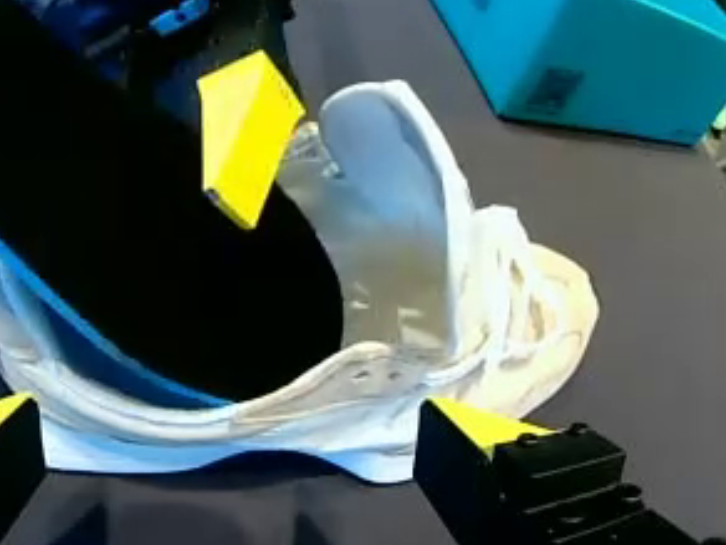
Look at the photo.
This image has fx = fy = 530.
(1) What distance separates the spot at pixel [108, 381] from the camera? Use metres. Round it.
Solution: 0.14 metres
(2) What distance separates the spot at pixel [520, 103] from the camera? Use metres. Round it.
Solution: 0.40 metres
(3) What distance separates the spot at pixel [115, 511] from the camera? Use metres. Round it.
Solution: 0.19 metres
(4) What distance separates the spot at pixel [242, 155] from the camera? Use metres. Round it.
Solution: 0.12 metres
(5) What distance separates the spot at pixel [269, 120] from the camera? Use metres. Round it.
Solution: 0.13 metres
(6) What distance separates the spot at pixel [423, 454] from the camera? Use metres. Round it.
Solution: 0.12 metres
